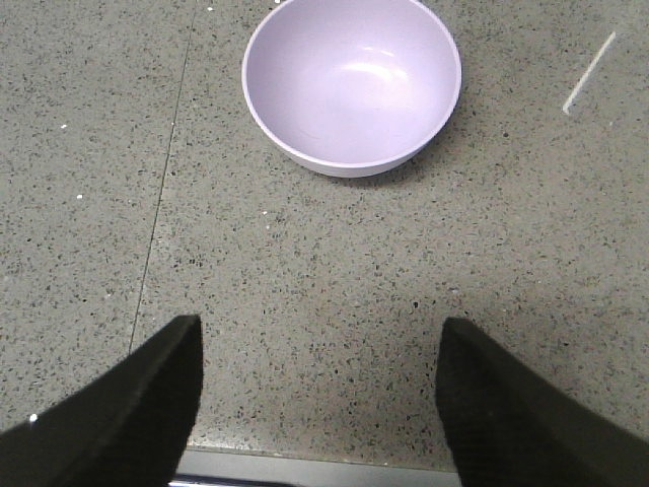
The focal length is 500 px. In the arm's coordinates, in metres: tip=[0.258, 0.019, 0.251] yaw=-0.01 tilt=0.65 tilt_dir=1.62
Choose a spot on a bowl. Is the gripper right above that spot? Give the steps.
Bowl: at (352, 81)
Where the gripper would land: (332, 365)
Error right in the image ~ 0.013 m
Error up in the image ~ 0.196 m
Image right, in the arm's axes = (cos(yaw), sin(yaw)) = (cos(-0.01), sin(-0.01)) = (1.000, -0.010)
Image up, in the arm's axes = (-sin(yaw), cos(yaw)) = (0.010, 1.000)
Move = error right * image right + error up * image up = 0.013 * (1.000, -0.010) + 0.196 * (0.010, 1.000) = (0.015, 0.196) m
New position = tip + move = (0.258, 0.019) + (0.015, 0.196) = (0.273, 0.215) m
Distance to move = sqrt(0.015**2 + 0.196**2) = 0.197 m
Lined up (within 0.02 m)? 0.197 >= 0.02, so no
